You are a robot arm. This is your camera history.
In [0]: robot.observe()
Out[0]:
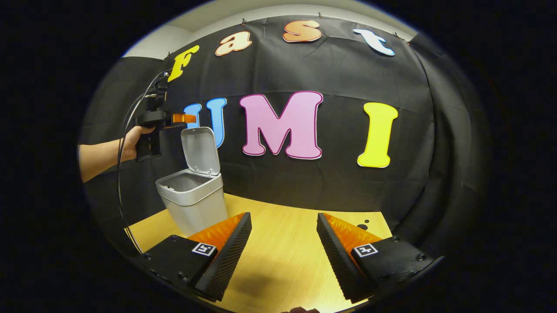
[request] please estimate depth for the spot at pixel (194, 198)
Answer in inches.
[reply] 13.6
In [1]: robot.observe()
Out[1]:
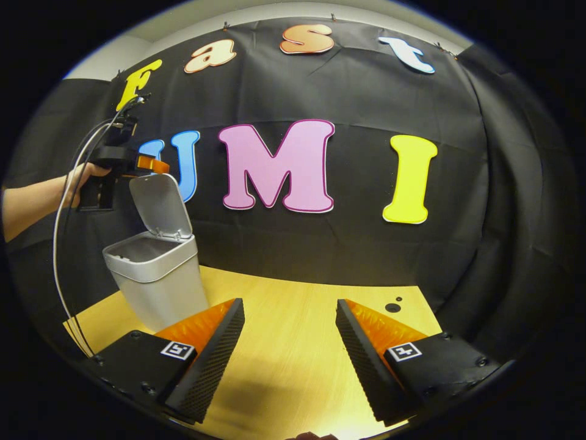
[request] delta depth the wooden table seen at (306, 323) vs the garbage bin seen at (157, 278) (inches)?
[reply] 7.6
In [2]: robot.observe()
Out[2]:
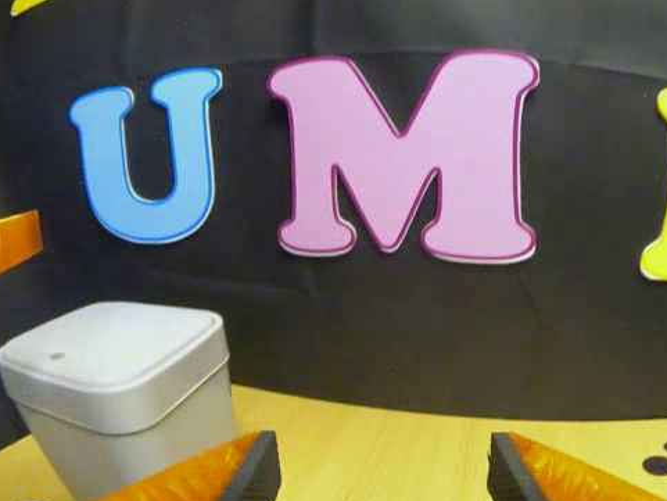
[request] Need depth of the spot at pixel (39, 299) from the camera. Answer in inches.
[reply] 30.9
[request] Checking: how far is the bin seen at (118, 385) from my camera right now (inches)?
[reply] 12.9
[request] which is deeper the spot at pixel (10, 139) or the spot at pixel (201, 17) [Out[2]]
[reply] spot at pixel (10, 139)
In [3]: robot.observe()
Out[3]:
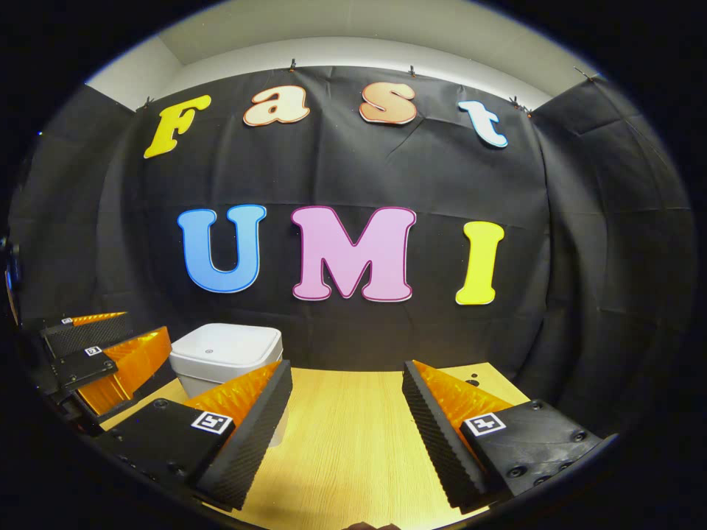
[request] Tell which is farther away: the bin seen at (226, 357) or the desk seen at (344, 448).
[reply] desk
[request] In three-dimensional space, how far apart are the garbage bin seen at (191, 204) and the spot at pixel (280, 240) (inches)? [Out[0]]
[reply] 15.0
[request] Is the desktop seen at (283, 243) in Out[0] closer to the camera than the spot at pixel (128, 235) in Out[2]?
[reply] yes
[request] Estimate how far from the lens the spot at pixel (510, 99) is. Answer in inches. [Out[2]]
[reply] 19.7
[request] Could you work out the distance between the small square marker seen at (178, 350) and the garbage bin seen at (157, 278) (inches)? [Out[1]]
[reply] 14.1
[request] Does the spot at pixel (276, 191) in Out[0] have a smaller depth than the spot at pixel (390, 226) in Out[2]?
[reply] no
